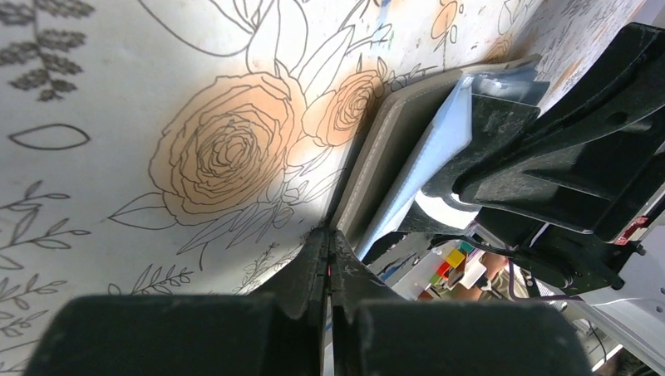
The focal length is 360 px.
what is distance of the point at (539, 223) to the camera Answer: 0.380m
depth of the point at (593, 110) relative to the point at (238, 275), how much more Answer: 0.057m
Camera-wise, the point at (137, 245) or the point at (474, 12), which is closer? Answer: The point at (137, 245)
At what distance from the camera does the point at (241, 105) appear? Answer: 0.075m
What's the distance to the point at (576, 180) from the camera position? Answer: 0.190m
